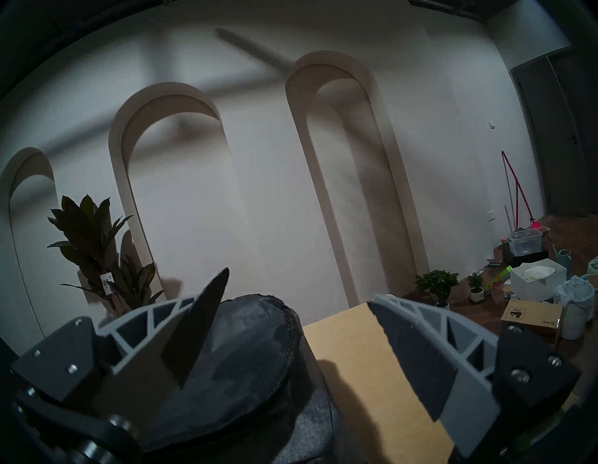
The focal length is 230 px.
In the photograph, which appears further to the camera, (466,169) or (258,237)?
(466,169)

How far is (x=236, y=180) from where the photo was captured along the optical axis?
5.602ft

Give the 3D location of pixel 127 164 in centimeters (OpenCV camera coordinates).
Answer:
(-125.1, -50.1, 154.4)

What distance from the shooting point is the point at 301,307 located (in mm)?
1635

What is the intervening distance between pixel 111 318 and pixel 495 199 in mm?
3744

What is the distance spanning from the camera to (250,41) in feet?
4.956

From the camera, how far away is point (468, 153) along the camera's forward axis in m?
1.911

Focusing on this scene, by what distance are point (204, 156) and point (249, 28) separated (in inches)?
41.61

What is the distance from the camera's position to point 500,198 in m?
2.274

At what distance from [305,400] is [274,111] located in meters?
1.712

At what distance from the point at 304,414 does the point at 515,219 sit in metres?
3.396

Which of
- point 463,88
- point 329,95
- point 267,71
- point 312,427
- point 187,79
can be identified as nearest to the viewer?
point 312,427

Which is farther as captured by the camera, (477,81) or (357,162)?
(477,81)

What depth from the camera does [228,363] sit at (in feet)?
0.741

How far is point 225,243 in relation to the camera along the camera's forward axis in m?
1.707

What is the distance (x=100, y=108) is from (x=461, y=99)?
10.976ft

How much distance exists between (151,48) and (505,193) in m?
3.753

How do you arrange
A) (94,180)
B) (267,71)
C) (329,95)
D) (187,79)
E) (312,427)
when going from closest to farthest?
(312,427) < (94,180) < (187,79) < (267,71) < (329,95)

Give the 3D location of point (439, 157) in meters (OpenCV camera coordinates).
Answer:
(1.240, -0.639, 1.834)

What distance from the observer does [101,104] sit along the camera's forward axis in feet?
4.298

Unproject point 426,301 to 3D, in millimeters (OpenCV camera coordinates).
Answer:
(1104, 589, 1821)

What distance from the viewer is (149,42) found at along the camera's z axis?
4.462 feet

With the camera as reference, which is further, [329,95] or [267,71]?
[329,95]
